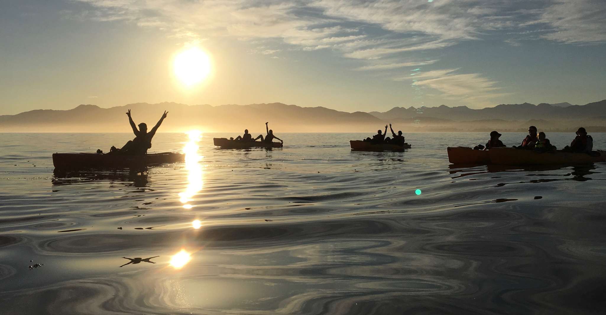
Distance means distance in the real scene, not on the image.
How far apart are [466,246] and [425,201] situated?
3.96 meters

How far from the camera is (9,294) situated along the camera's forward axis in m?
3.76

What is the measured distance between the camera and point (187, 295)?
376 centimetres

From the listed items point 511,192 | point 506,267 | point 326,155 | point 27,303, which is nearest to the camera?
point 27,303

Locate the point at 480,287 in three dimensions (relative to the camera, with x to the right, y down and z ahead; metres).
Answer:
(1.62, 1.19, 3.81)

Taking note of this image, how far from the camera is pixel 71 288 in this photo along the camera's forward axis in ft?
12.8

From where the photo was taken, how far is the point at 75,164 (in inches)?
736

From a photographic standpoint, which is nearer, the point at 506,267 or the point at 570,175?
the point at 506,267

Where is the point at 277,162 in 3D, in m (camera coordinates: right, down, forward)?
(-1.49, 0.30, 24.64)

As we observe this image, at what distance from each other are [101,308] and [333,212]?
5009 mm

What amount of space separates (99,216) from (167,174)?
9.47m

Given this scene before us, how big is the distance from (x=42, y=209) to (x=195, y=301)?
22.5ft

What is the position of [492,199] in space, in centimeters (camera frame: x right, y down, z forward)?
(392, 86, 864)

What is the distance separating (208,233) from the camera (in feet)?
20.5

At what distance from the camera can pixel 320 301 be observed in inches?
141

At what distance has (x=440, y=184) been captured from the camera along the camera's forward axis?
12.4 meters

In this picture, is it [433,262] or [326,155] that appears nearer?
[433,262]

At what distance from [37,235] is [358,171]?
13.5 meters

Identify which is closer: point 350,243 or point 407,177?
point 350,243

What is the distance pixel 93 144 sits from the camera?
62.2 meters

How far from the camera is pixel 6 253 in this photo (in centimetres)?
517

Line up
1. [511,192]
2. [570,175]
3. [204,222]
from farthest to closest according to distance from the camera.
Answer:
[570,175]
[511,192]
[204,222]

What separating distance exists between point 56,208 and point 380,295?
7.89 meters
